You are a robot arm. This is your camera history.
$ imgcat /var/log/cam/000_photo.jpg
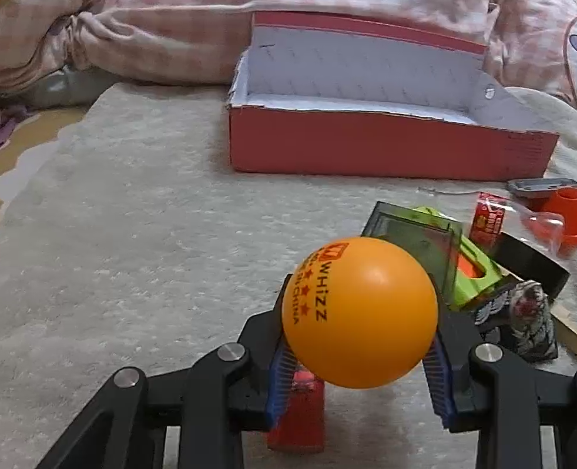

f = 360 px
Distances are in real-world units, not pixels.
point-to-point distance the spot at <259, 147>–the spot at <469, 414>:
208 millimeters
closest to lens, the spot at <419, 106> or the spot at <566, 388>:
The spot at <566, 388>
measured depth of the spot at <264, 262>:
188 millimeters
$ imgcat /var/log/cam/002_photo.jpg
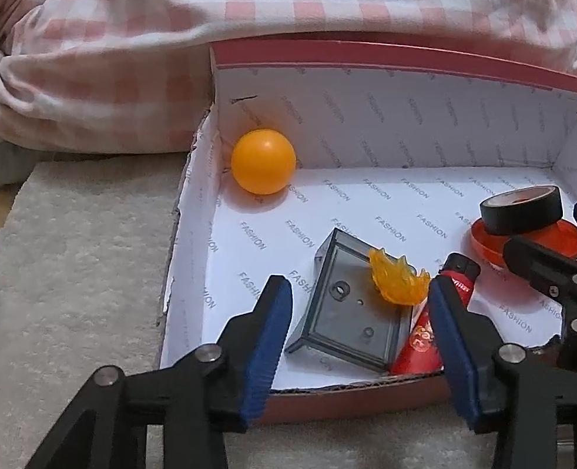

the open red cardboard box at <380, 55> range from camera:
180 millimeters
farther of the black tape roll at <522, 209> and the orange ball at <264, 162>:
The orange ball
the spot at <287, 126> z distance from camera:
218 millimeters
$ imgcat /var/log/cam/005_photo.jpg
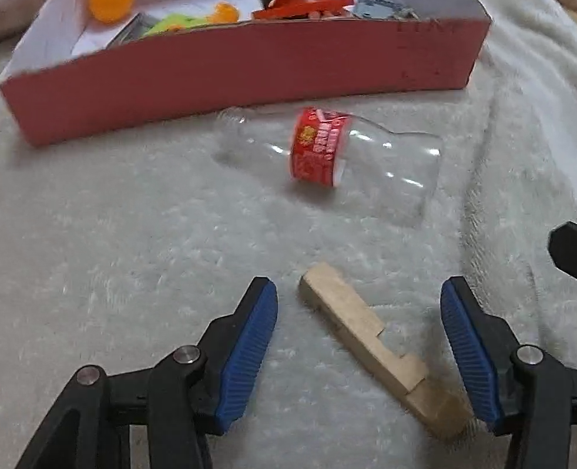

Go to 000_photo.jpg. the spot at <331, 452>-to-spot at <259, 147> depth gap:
122 millimeters
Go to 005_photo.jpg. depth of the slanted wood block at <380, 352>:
110 millimeters
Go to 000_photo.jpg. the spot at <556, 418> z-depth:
57 millimeters
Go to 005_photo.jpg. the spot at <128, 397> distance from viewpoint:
76 millimeters
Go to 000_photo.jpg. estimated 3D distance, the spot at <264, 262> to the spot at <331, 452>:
102 millimeters
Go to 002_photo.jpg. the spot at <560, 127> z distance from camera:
212 millimeters
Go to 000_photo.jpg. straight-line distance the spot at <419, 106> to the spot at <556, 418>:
387 millimeters
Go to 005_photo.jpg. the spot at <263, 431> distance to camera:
108 millimeters
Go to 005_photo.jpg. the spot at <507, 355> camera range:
72 millimeters
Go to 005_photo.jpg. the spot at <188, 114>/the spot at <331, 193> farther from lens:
The spot at <188, 114>
